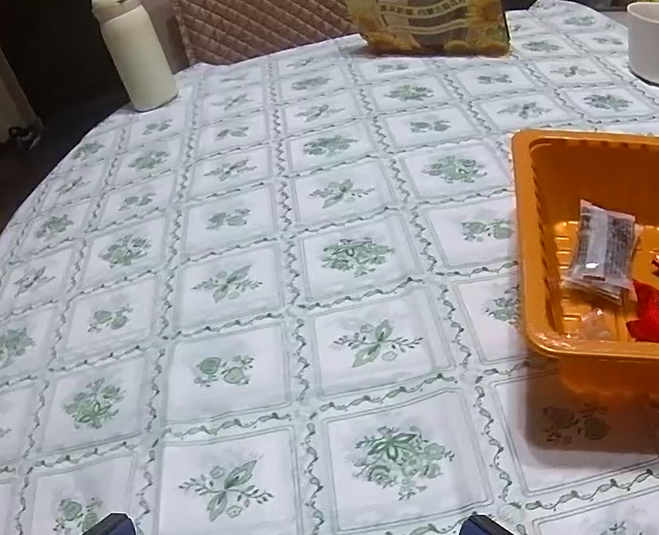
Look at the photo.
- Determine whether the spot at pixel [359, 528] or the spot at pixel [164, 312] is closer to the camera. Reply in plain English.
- Looking at the spot at pixel [359, 528] and the spot at pixel [164, 312], the camera sits closer to the spot at pixel [359, 528].
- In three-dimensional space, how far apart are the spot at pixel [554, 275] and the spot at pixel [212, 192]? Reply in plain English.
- The spot at pixel [554, 275] and the spot at pixel [212, 192] sit about 33.0 cm from each other.
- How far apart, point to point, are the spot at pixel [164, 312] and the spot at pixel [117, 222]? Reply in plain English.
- The actual distance between the spot at pixel [164, 312] and the spot at pixel [117, 222] is close to 15.9 cm.
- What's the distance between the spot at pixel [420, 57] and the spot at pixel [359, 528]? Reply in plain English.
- The spot at pixel [420, 57] and the spot at pixel [359, 528] are 60.3 cm apart.
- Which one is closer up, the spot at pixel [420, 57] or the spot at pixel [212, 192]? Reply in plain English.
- Comparing the spot at pixel [420, 57] with the spot at pixel [212, 192], the nearer to the camera is the spot at pixel [212, 192].
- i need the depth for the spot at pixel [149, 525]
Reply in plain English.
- From the viewpoint of this photo, the spot at pixel [149, 525] is 29.3 cm away.
